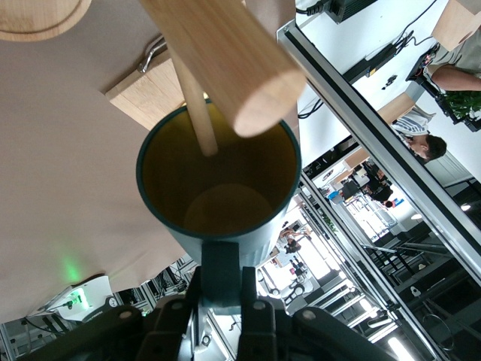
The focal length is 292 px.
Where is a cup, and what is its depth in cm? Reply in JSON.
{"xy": [219, 182], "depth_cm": 19.3}
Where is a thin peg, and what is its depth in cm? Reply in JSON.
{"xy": [197, 105], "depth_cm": 13.2}
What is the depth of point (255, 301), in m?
0.12
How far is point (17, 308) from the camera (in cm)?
90.7
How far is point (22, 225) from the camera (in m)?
0.56
